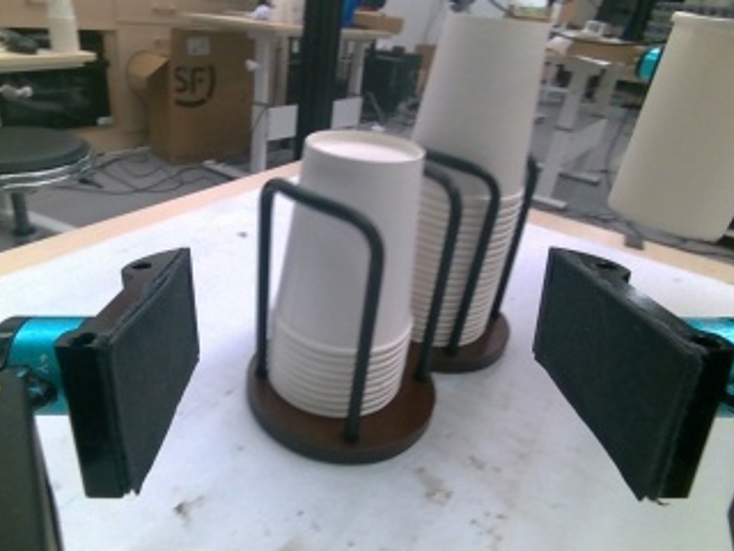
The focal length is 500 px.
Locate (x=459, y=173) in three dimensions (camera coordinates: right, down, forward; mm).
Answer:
(49, -55, 272)

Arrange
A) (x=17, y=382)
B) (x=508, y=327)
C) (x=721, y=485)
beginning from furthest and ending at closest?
(x=508, y=327)
(x=721, y=485)
(x=17, y=382)

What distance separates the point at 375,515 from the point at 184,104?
2.578 metres

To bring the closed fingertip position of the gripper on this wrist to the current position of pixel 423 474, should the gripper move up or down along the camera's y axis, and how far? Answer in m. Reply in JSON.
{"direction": "down", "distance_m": 0.090}

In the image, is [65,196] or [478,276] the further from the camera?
[65,196]

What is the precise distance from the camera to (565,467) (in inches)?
10.51

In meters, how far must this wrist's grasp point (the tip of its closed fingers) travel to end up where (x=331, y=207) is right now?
0.087

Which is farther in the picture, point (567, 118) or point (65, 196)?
point (567, 118)

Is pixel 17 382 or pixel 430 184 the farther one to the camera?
pixel 430 184

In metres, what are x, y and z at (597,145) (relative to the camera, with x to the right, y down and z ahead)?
(1.426, -0.808, 3.226)

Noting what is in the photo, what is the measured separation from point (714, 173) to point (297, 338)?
207mm

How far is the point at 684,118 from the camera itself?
0.785ft

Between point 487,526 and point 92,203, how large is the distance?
2134 millimetres

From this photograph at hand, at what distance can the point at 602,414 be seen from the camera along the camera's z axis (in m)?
0.089

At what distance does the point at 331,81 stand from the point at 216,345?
1295 mm

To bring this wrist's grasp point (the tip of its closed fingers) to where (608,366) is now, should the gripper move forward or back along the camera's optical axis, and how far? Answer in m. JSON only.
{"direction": "back", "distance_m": 0.027}

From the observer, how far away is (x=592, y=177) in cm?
317.2

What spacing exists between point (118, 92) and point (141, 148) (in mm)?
307

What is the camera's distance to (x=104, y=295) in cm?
33.9

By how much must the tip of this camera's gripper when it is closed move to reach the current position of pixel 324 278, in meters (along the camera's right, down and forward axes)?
(-0.019, -0.006, 0.108)

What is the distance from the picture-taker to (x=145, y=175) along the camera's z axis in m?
2.317

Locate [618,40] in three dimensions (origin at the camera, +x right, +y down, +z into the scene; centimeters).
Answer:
(111.6, -105.2, 231.8)

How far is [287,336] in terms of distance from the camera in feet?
0.789

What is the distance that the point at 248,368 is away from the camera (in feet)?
0.881

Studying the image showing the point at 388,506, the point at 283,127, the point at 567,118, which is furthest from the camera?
the point at 567,118

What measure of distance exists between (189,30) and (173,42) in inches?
3.82

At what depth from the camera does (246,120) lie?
8.822 feet
